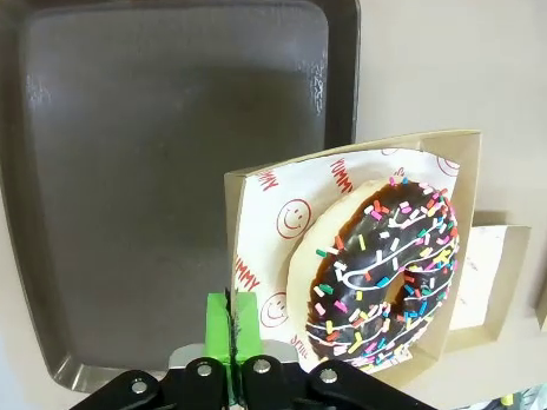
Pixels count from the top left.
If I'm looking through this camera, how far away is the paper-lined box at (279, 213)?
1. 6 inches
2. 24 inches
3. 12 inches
1
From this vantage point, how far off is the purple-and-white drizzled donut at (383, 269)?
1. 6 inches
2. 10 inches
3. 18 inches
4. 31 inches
1
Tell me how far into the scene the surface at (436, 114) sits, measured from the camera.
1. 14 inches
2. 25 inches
1
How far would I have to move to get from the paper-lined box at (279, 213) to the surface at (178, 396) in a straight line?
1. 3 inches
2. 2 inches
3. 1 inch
1
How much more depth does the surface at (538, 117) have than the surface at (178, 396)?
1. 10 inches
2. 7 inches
1
